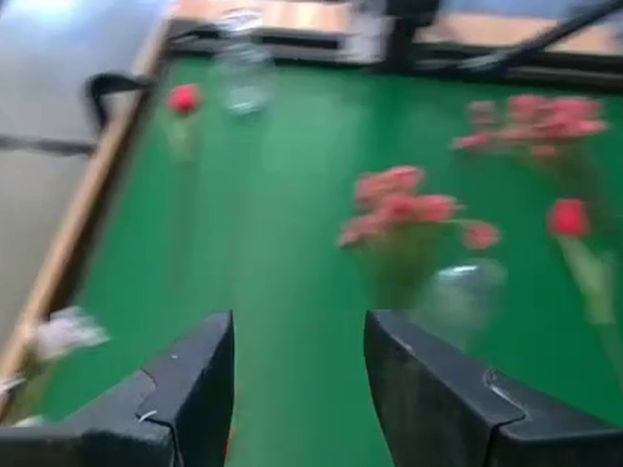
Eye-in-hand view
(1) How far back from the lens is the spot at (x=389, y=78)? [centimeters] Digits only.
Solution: 76.3
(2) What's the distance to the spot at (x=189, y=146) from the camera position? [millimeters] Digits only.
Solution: 653
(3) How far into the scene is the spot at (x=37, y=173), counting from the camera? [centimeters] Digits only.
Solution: 163.9
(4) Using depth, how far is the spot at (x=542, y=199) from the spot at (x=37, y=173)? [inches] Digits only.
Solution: 64.6
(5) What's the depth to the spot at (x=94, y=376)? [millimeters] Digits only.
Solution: 463
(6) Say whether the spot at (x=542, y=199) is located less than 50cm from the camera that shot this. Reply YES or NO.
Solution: NO.
